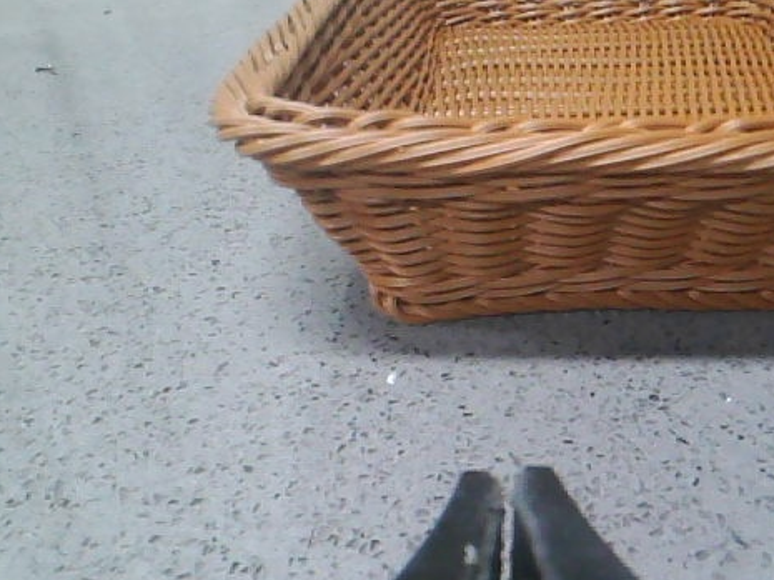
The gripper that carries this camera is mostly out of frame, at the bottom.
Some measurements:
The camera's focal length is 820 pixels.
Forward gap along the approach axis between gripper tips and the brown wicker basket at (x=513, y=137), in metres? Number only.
0.086

